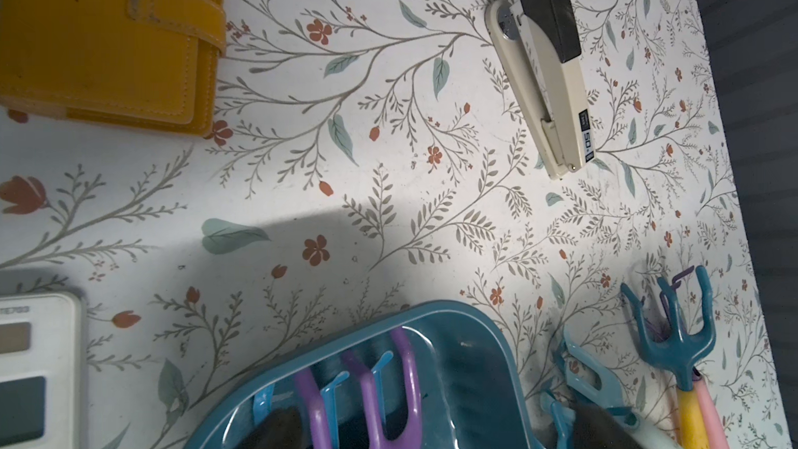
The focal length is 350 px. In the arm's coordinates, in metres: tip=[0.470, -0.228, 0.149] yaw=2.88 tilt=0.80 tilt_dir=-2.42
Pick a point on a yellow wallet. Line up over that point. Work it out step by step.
Yellow wallet: at (102, 24)
Going straight down, the gripper lands at: (323, 354)
Gap right in the picture: about -0.110 m
Gap up in the picture: about 0.143 m
Picture right, in the arm's axes = (cos(yaw), sin(yaw)) = (cos(2.88), sin(2.88)) = (-0.966, 0.259)
Picture up, in the arm's axes = (-sin(yaw), cos(yaw)) = (-0.259, -0.966)
Move = gap right * picture right + gap up * picture up = -0.110 * (-0.966, 0.259) + 0.143 * (-0.259, -0.966) = (0.069, -0.167) m
Target = tip + move = (0.470, -0.228) + (0.069, -0.167) = (0.539, -0.395) m
Distance to move = sqrt(0.069^2 + (-0.167)^2) = 0.181 m
Lined up to begin with (within 0.02 m)? 0.181 >= 0.02, so no
